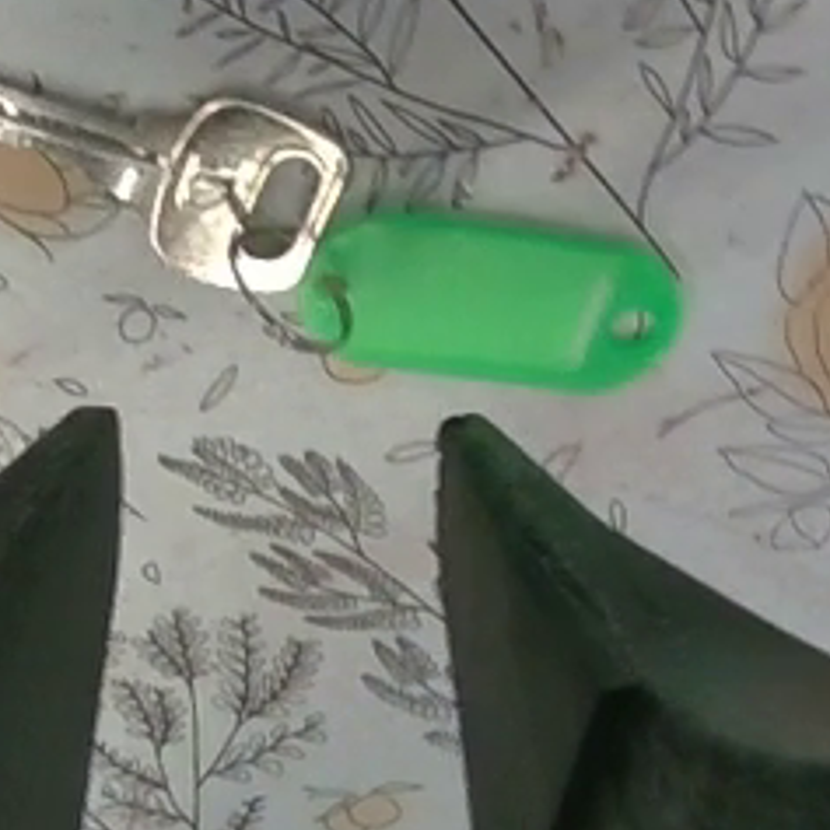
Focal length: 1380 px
distance camera the key at x=194, y=169
I need it in cm. Tell me briefly. -> Maybe 16.0 cm.
distance camera the green tag at x=422, y=292
I need it in cm. Tell me briefly. -> Maybe 16.7 cm.
Compute the real length of the green tag at x=422, y=292. I need it in cm. Tell me briefly. -> I'd say 4.8 cm.
